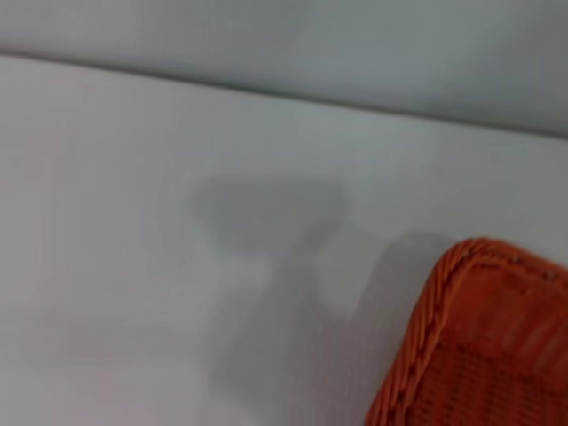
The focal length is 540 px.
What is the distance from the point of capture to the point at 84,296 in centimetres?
34.0

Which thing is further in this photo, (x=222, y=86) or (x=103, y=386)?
(x=222, y=86)

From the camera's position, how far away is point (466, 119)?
453 mm

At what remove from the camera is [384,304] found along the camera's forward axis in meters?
0.36

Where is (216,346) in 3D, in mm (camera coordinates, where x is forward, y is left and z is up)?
(336, 38, -82)

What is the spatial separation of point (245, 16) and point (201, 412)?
0.25 metres

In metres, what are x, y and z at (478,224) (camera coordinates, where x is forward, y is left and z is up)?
(0.390, -0.144, -0.006)

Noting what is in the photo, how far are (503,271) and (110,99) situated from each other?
0.955 feet

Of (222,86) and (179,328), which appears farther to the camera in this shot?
(222,86)

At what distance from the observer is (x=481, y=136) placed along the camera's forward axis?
42.3 cm

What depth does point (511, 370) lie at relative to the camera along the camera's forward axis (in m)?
0.35

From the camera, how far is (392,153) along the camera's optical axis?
0.41m

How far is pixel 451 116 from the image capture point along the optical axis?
17.73 inches

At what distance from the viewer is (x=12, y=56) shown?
0.41 m

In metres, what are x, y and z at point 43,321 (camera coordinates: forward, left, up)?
(0.332, 0.142, -0.065)

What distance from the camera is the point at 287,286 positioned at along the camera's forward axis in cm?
35.7

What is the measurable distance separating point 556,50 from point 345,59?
0.14 metres

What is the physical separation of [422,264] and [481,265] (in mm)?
83

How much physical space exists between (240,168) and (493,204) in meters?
0.19

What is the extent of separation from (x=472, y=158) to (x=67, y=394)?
1.057 feet
